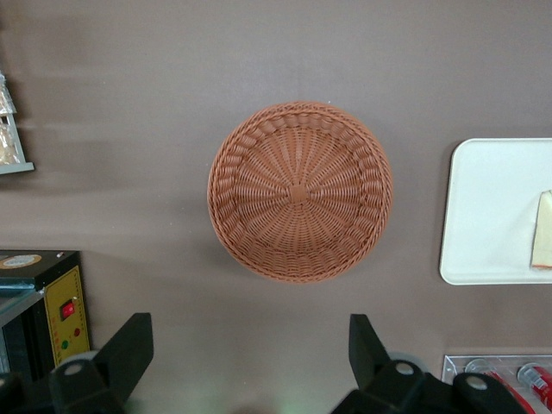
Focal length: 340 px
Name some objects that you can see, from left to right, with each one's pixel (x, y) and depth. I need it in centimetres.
- clear plastic food package: [8, 148], 53.1 cm
- light gray rack: [16, 141], 53.7 cm
- black and yellow machine: [43, 313], 51.2 cm
- round wicker basket: [299, 191], 57.3 cm
- white rectangular tray: [497, 185], 58.3 cm

